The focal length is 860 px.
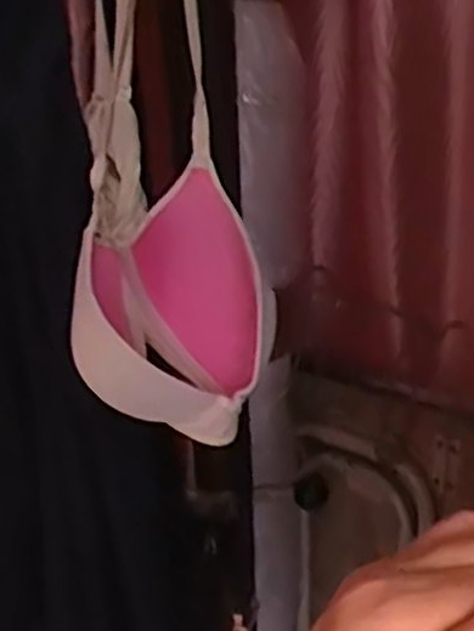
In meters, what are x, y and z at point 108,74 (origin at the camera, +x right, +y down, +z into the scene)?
(-0.079, -0.149, 0.577)

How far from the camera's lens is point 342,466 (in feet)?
3.003

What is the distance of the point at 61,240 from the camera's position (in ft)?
2.209

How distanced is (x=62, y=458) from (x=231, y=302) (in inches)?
7.87

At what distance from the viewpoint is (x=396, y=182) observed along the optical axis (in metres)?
0.878

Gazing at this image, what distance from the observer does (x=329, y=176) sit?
98.6 cm

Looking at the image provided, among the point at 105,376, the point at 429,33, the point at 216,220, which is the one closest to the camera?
the point at 105,376

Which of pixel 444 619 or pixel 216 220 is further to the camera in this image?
pixel 216 220

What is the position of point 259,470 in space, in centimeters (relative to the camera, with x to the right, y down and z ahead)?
(2.4, 16.9, 92.9)

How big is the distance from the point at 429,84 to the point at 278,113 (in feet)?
0.492

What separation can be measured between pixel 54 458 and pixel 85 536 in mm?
90

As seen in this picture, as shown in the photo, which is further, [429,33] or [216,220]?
[429,33]

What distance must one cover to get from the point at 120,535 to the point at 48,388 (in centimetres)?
16.9

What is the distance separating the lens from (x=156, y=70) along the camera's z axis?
0.597 metres

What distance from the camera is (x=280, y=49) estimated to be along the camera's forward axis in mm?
817

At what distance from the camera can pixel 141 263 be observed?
0.591 m

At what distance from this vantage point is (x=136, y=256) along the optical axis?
23.13 inches

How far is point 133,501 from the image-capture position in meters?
0.748

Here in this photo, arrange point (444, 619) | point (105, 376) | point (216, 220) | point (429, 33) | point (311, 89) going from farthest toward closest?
1. point (311, 89)
2. point (429, 33)
3. point (216, 220)
4. point (105, 376)
5. point (444, 619)

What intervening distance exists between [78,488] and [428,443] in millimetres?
351

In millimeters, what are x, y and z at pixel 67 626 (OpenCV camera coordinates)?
(-165, 302, 821)

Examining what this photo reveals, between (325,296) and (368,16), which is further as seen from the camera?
(325,296)

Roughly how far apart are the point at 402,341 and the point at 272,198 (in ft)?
0.704
